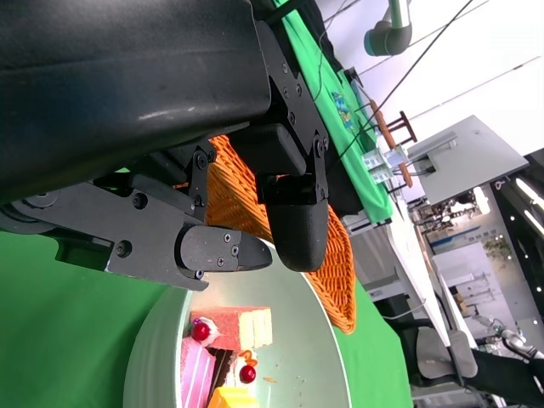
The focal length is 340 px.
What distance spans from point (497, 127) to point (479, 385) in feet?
4.688

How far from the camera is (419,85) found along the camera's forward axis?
186.1 centimetres

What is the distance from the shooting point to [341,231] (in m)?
0.531

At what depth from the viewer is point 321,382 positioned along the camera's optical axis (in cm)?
32.2

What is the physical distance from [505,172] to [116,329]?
1.337 metres

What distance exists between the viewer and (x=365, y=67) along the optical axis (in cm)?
191.4

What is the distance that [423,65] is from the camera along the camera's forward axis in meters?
1.810

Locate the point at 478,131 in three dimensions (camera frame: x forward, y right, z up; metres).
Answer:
(1.433, 0.874, 0.322)

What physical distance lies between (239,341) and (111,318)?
99 mm

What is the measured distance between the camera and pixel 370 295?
4.238ft

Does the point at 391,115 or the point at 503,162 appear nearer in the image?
the point at 503,162

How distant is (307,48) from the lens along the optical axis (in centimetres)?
91.6

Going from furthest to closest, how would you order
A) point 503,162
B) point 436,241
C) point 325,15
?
point 436,241, point 325,15, point 503,162

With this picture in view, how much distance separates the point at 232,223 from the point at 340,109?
2.522 feet

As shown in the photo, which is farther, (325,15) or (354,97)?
(325,15)

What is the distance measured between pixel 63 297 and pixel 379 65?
2034 mm

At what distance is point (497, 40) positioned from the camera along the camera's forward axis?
5.568 feet

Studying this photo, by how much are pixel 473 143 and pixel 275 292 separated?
4.496 feet

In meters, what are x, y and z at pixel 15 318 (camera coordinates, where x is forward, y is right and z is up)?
(0.192, -0.154, -0.066)

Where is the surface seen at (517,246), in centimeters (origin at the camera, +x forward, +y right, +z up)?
(485.3, 353.6, -61.7)

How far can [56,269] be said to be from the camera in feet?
0.724

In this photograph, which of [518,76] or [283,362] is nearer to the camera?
[283,362]

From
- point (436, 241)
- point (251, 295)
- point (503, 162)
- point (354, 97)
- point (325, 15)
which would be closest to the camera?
point (251, 295)
